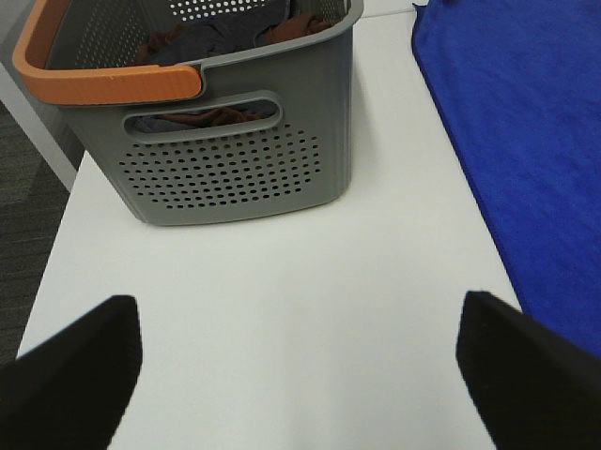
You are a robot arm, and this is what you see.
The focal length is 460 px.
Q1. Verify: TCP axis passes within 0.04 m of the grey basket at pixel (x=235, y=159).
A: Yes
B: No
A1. B: No

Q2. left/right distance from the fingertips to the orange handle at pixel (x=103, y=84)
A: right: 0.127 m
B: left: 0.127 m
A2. B: left: 0.127 m

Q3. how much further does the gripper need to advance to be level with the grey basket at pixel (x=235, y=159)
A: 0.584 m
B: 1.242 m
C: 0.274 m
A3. C: 0.274 m

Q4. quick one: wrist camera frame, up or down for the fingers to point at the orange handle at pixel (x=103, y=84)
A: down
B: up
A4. B: up

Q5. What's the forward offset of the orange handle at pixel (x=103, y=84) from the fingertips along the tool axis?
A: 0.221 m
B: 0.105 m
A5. A: 0.221 m

